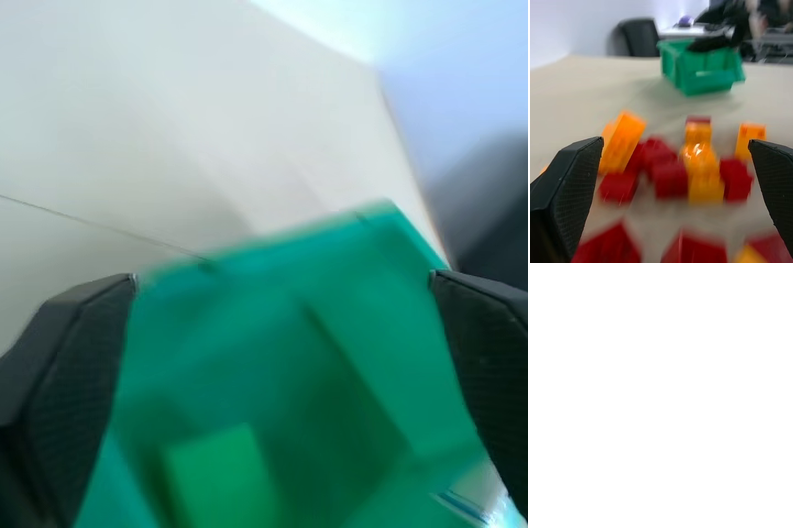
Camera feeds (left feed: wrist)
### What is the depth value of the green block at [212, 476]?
Approximately 17.3 centimetres.

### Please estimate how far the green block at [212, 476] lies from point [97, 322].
Approximately 12.3 centimetres.

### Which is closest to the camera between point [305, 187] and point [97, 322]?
Point [97, 322].

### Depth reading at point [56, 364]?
Approximately 6.2 centimetres.

